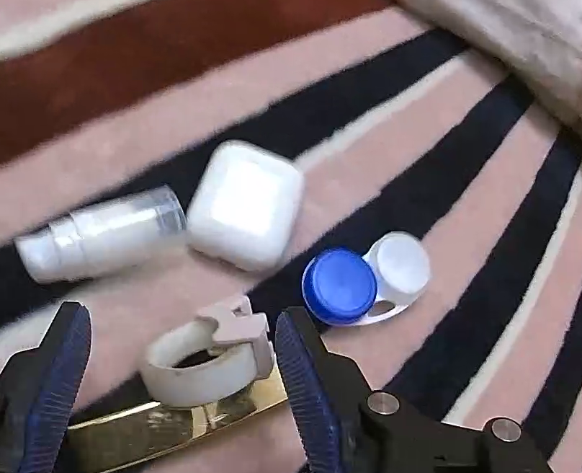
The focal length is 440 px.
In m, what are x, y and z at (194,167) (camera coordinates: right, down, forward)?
(-0.042, -0.030, 0.188)

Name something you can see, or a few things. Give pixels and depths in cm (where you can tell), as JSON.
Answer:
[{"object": "white rounded plastic earbud case", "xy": [245, 207], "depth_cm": 17.3}, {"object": "clear cap", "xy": [156, 213]}]

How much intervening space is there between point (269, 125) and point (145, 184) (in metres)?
0.071

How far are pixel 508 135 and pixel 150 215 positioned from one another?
258mm

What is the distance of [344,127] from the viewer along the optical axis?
0.231 m

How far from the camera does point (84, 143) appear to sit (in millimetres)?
174

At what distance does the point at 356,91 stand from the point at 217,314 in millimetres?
167

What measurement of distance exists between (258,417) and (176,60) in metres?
0.177

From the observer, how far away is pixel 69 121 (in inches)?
6.93

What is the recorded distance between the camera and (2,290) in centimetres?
13.6

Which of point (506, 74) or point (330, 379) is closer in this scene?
point (330, 379)

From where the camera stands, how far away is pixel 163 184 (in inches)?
7.03

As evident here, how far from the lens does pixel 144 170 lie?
0.179m

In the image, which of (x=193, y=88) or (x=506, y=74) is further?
(x=506, y=74)

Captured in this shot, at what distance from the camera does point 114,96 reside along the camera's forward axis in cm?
19.1

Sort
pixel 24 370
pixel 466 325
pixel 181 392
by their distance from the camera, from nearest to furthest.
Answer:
pixel 24 370, pixel 181 392, pixel 466 325

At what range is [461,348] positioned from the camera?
192mm

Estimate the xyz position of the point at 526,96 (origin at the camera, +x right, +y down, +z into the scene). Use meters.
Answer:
(0.211, -0.111, 0.332)
